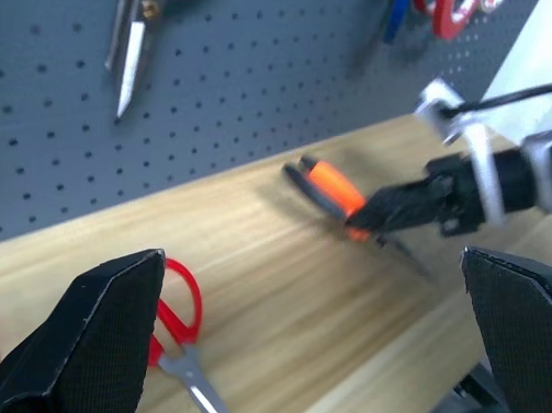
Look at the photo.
Work out how far the spot at pixel (470, 64) is from the camera's viewpoint. In centimetres, please.
=> 65.5 cm.
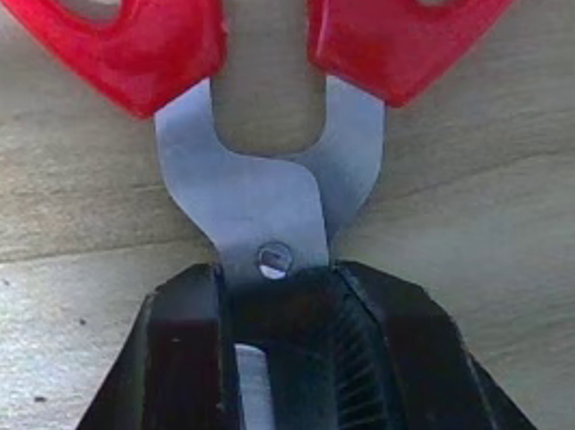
Work out how far the spot at pixel (275, 83) is from the camera's viewpoint. In centimetres, please.
=> 10.2 cm.
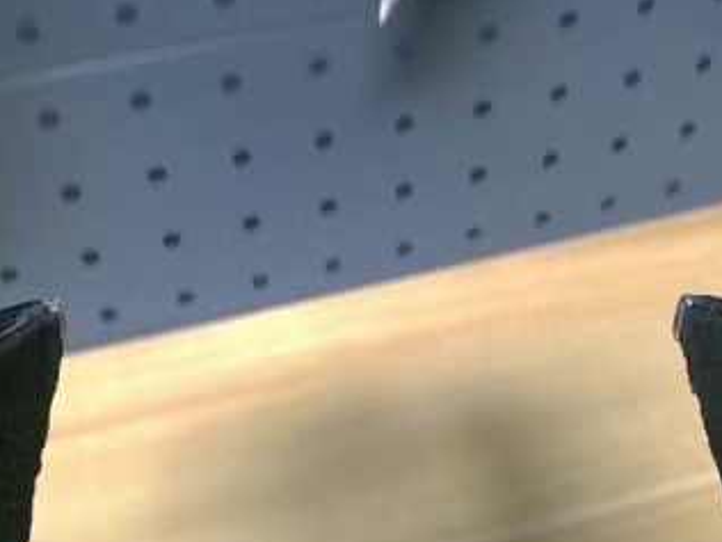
Work out how far the spot at pixel (483, 453) is from the camera's viewpoint. In centimetres, please.
=> 25.0 cm.
